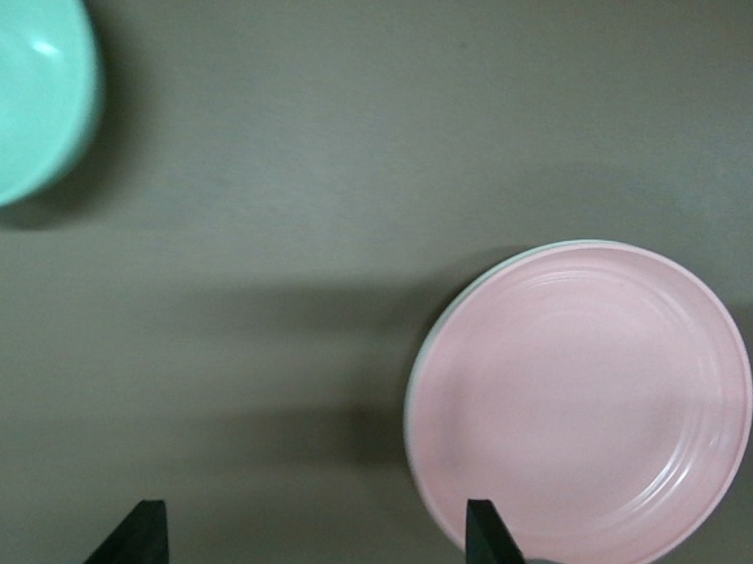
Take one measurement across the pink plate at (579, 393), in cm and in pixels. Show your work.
Physical span ≈ 19.5 cm
Edges: (540, 557), (622, 243)
Span in the image = sqrt((622 - 540)^2 + (557 - 243)^2) = 325 px
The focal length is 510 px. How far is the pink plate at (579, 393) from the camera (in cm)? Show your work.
Distance from the camera = focal length * physical span / span in the image = 510 * 19.5 / 325 = 30.6 cm
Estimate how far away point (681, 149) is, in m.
0.29
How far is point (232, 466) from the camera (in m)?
0.30
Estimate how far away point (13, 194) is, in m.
0.22
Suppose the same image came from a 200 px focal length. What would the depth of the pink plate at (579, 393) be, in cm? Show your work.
Distance from the camera = focal length * physical span / span in the image = 200 * 19.5 / 325 = 12.0 cm
